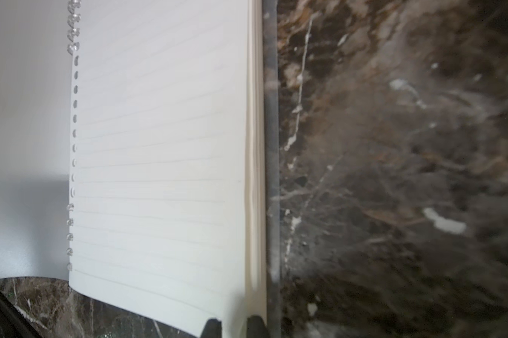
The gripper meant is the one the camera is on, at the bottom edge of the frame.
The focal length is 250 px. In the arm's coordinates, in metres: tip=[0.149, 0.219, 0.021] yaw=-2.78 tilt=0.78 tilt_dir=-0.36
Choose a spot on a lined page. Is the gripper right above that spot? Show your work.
Lined page: pixel (161, 69)
Where the gripper would land: (254, 316)
Gap right in the picture ≈ -0.050 m
Gap up in the picture ≈ 0.106 m
Picture right, in the arm's axes = (cos(yaw), sin(yaw)) = (cos(-2.78), sin(-2.78)) = (-0.935, -0.354)
Picture up, in the arm's axes = (-sin(yaw), cos(yaw)) = (0.354, -0.935)
Move = gap right · picture right + gap up · picture up = -0.050 · (-0.935, -0.354) + 0.106 · (0.354, -0.935) = (0.084, -0.081) m
New position = tip + move = (0.149, 0.219) + (0.084, -0.081) = (0.233, 0.138) m
Distance to move = √(0.084² + (-0.081)²) = 0.117 m
Lined up (within 0.02 m)? 0.117 ≥ 0.02, so no
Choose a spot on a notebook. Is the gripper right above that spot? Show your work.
Notebook: pixel (151, 131)
Where the gripper would land: (254, 316)
Gap right in the picture ≈ -0.057 m
Gap up in the picture ≈ 0.078 m
Picture right, in the arm's axes = (cos(yaw), sin(yaw)) = (cos(-2.78), sin(-2.78)) = (-0.935, -0.354)
Picture up, in the arm's axes = (-sin(yaw), cos(yaw)) = (0.354, -0.935)
Move = gap right · picture right + gap up · picture up = -0.057 · (-0.935, -0.354) + 0.078 · (0.354, -0.935) = (0.081, -0.053) m
New position = tip + move = (0.149, 0.219) + (0.081, -0.053) = (0.230, 0.166) m
Distance to move = √(0.081² + (-0.053)²) = 0.097 m
Lined up (within 0.02 m)? 0.097 ≥ 0.02, so no
